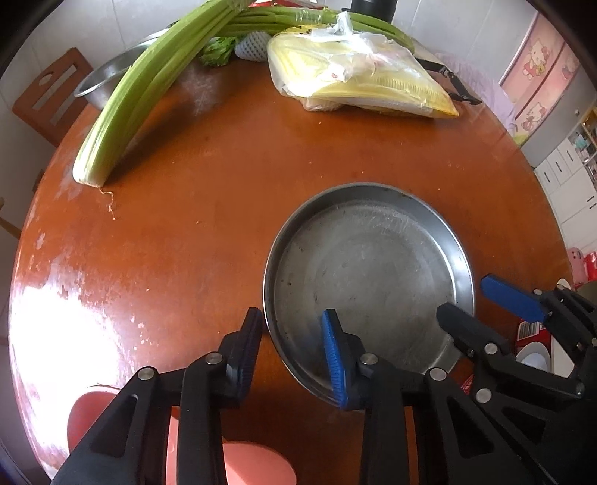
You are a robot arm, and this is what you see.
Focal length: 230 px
[request] farther from camera: the point at 280,331 or the point at 219,133? Use a full sentence.
[reply] Of the point at 280,331 and the point at 219,133, the one with the larger depth is the point at 219,133.
[request] Depth reading at the point at 343,268 in mm? Use a full sentence.
[reply] Along the camera's viewing axis, the point at 343,268 is 142 millimetres out.
[request] The point at 253,403 vs the point at 152,256: is the first one farther from the camera? (yes/no)
[reply] No
[request] distance between the point at 253,403 and the point at 225,201 in mm? Use a full sentence.
[reply] Taking depth into account, the point at 253,403 and the point at 225,201 are 134 millimetres apart.
[request] The point at 243,166 — depth in mm? Use a full sentence.
[reply] In camera coordinates, the point at 243,166 has a depth of 168 millimetres.
[request] How far is the point at 225,201 from where the picture was taken in mm? Use a full sentence.
[reply] The point at 225,201 appears at a camera distance of 156 millimetres.
